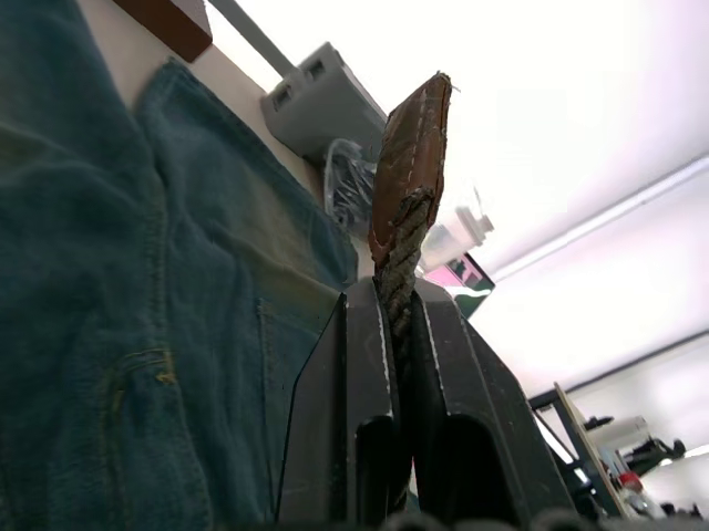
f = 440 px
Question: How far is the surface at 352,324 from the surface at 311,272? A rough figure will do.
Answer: Just about 33 centimeters.

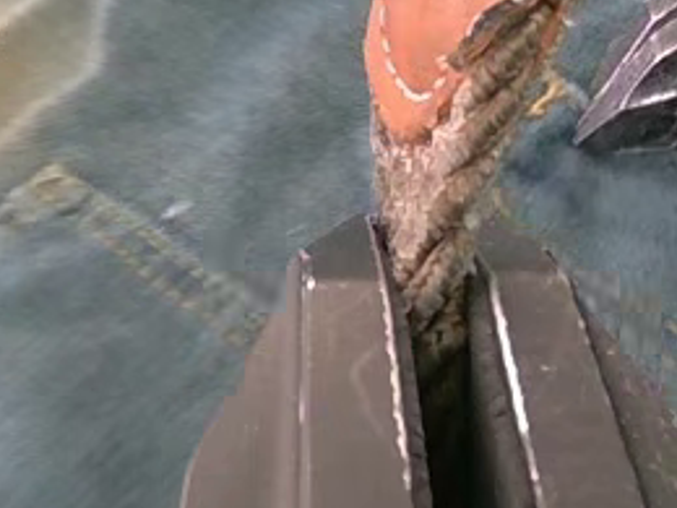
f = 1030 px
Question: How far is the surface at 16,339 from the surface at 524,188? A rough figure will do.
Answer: Just about 11 centimeters.

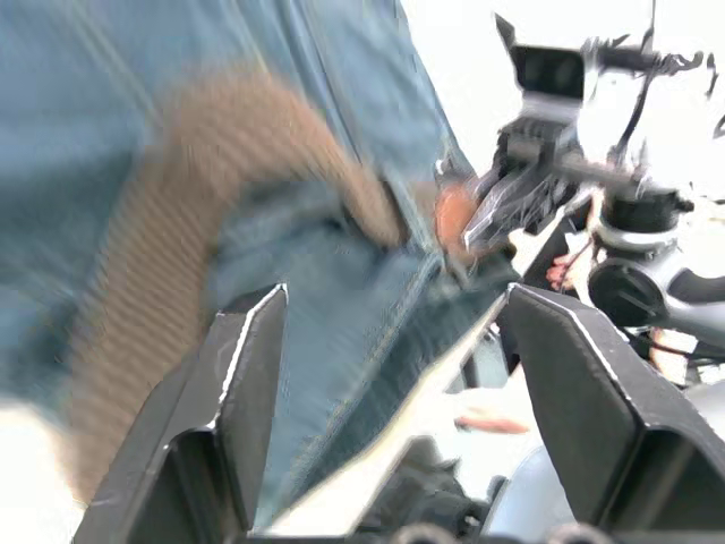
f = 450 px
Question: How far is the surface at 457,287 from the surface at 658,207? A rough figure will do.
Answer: Just about 16 centimeters.

